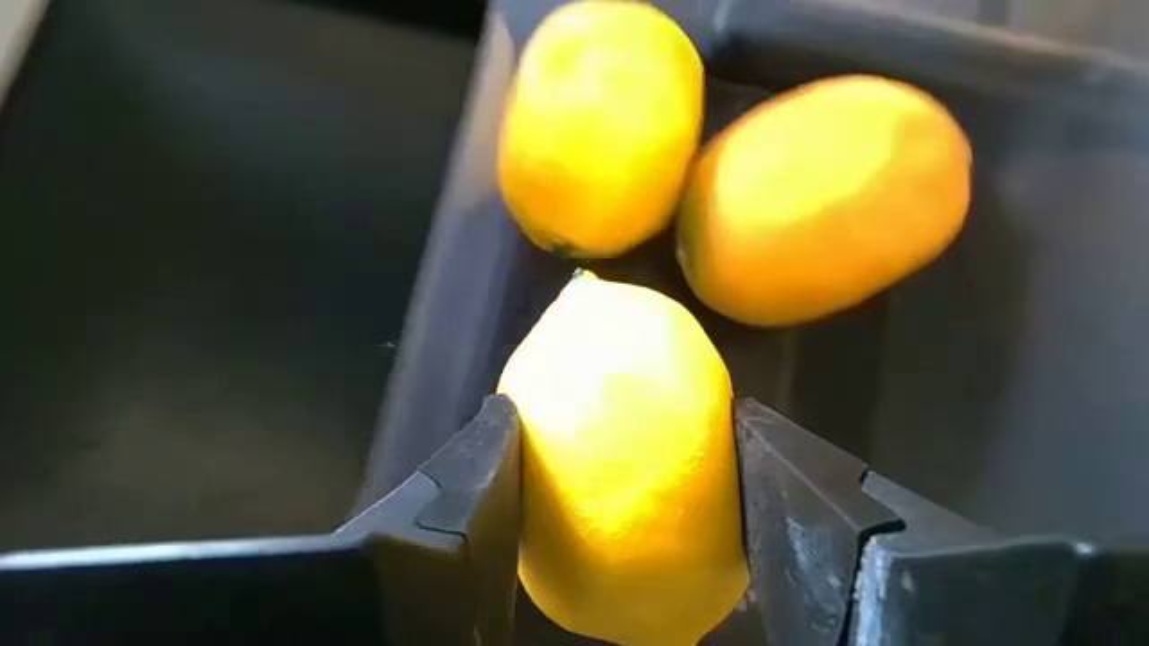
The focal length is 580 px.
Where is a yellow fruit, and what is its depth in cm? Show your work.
Position in the image: (828, 198)
Edges: (687, 276), (953, 119)
Size in pixels = sqrt((953 - 687)^2 + (276 - 119)^2) = 309 px
Physical size ≈ 7.4 cm
Distance = focal length * physical size / size in pixels = 580 * 7.4 / 309 = 13.9 cm
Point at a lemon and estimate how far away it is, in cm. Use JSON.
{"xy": [616, 379], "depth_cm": 9.7}
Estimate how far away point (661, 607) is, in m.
0.092
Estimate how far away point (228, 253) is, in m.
0.179
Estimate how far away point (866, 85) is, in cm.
14.4
